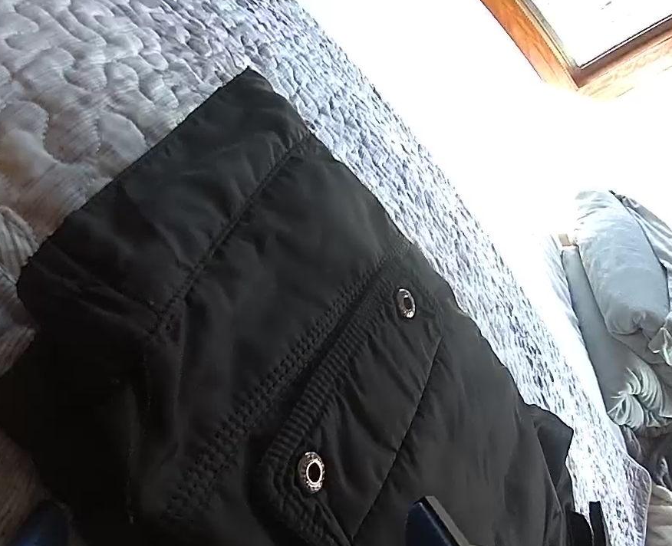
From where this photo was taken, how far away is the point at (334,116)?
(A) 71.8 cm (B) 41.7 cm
(B) 41.7 cm
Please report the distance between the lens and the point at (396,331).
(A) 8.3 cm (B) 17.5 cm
(B) 17.5 cm
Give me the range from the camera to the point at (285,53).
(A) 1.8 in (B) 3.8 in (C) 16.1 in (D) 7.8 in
(C) 16.1 in
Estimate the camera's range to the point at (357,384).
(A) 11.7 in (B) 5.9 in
(B) 5.9 in
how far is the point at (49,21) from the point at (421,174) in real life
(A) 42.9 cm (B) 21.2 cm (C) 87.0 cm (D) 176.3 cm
(A) 42.9 cm
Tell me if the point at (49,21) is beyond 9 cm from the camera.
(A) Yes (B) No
(A) Yes
